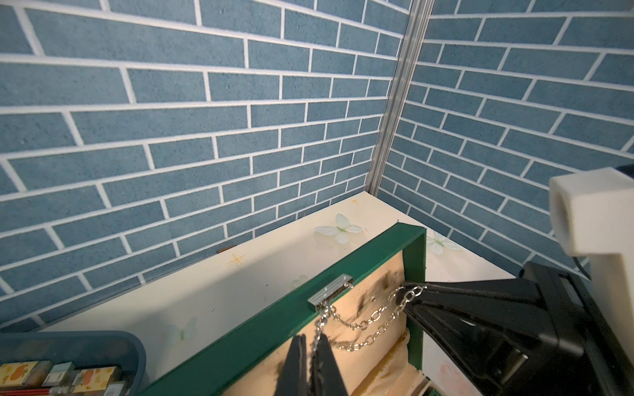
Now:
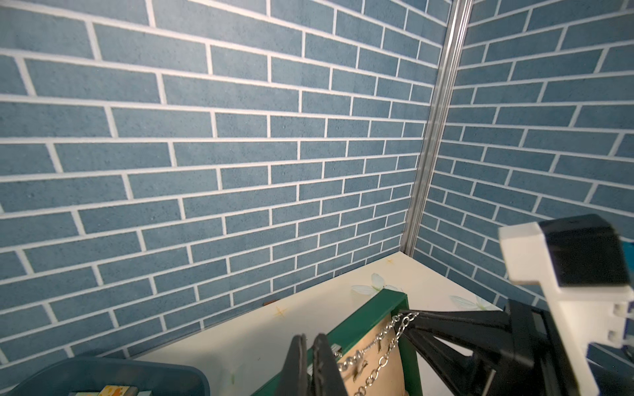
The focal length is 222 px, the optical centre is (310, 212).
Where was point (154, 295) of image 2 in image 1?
[60, 250]
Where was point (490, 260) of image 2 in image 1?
[450, 197]
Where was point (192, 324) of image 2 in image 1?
[127, 280]
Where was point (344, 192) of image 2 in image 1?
[307, 122]
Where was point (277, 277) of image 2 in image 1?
[232, 221]
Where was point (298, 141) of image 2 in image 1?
[244, 41]
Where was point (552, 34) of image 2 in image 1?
out of view
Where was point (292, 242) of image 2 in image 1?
[246, 181]
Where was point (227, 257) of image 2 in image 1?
[161, 199]
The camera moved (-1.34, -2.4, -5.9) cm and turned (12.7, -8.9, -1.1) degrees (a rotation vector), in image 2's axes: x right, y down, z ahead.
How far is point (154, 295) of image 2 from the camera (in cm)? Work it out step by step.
Match in image 1: (60, 250)
Lens distortion: small
With the camera's turn undone = (60, 250) rotated by (-12.7, 8.9, 1.1) degrees = (115, 290)
Disparity in x = 115 - 154 = -39 px
Pixels from centre = 115 - 310 = -195 px
Depth = (focal length * move right - pixels from centre * move ahead) / disparity = (222 * (-1.34) - (-195) * (-5.9)) / (-39) = (-297.48 - 1150.5) / (-39) = -1447.98 / (-39) = 37.1 cm
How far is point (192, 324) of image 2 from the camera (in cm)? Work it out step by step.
Match in image 1: (127, 280)
Lens distortion: small, but non-square pixels can throw off triangulation
Depth by eye ~ 42.9 cm
